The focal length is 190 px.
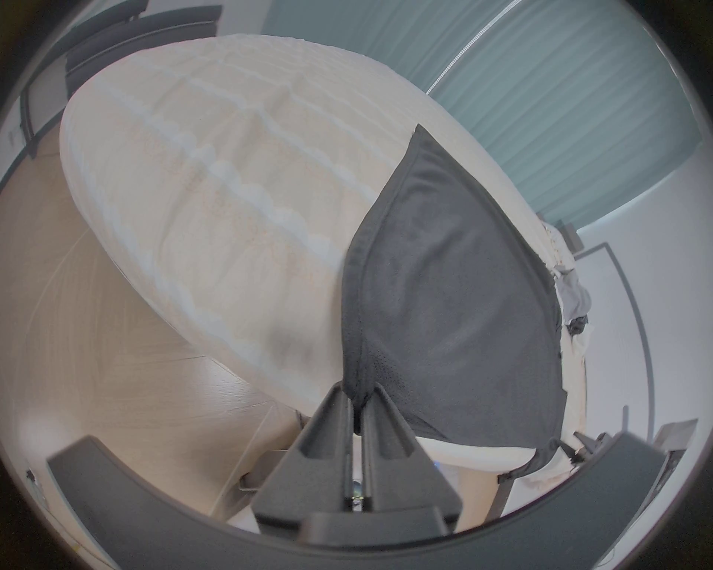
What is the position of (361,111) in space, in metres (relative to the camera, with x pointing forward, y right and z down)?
(0.226, 0.008, -0.258)

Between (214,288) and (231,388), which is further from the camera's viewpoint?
(231,388)

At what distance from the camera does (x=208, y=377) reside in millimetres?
369

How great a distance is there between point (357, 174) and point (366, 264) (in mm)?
94

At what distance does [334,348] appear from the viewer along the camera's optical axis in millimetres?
106

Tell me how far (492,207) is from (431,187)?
0.545 feet

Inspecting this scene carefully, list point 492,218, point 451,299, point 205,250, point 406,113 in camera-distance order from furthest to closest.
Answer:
point 406,113
point 492,218
point 451,299
point 205,250

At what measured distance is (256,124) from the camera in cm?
12.6

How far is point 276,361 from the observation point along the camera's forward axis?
9.7 centimetres

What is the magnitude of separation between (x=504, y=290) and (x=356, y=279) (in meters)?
0.221

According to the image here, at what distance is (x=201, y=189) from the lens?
0.092m

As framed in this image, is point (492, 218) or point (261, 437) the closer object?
point (492, 218)

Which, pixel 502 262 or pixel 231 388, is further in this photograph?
pixel 231 388

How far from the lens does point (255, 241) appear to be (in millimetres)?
101

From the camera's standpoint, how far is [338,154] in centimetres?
16.1

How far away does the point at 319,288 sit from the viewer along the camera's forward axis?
110 mm

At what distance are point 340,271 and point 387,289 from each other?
3.5 cm

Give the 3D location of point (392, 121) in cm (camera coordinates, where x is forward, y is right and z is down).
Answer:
(26.4, 6.2, -27.8)

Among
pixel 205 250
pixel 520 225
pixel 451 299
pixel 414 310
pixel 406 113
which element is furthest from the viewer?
pixel 520 225

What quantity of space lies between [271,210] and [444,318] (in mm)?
153

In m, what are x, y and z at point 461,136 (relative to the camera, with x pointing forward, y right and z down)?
(0.572, 0.407, -0.574)

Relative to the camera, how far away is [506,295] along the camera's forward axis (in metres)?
0.216
